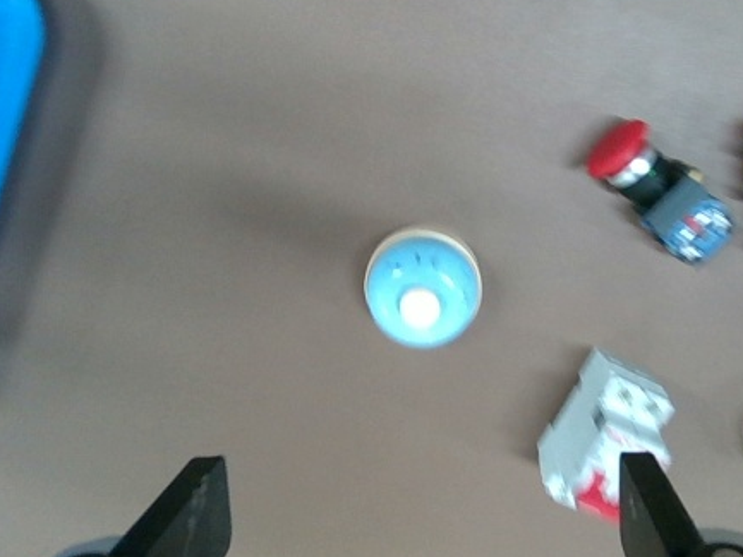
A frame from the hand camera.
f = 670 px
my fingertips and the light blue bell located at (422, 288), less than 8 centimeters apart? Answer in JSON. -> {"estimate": false}
